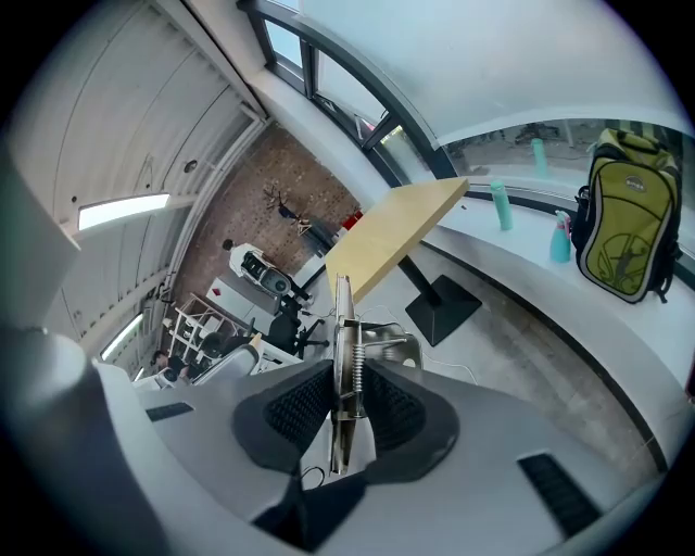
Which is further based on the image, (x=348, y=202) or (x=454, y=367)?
(x=348, y=202)

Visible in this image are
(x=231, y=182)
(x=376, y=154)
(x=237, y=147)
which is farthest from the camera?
(x=231, y=182)

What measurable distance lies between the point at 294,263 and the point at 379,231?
116.81 inches

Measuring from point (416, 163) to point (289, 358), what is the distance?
2154mm

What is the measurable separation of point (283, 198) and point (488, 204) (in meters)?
3.023

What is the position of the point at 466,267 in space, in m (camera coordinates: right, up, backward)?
(0.843, 0.085, -1.043)

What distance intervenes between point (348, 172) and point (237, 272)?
2.107 meters

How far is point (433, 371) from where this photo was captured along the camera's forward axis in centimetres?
81.5

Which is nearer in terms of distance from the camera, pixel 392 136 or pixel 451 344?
pixel 451 344

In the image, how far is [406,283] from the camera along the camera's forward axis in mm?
1437

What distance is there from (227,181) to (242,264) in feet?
5.730

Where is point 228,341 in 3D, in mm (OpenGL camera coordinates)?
(-905, -464, -1025)

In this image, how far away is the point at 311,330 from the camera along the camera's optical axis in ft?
6.306

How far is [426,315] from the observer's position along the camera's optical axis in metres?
1.060

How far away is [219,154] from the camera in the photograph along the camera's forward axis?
2.040 meters

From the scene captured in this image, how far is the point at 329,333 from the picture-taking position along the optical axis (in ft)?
5.906

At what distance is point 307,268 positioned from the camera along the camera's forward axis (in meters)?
3.360

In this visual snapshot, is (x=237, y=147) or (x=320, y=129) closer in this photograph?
(x=320, y=129)

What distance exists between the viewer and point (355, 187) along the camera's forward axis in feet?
6.999

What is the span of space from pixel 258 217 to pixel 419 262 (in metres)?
2.920

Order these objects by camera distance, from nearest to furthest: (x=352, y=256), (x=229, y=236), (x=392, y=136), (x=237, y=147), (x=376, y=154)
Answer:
(x=352, y=256) < (x=392, y=136) < (x=376, y=154) < (x=237, y=147) < (x=229, y=236)

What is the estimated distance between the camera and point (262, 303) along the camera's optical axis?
3008 millimetres

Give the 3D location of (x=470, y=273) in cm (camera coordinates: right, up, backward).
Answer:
(86.3, 4.5, -102.0)
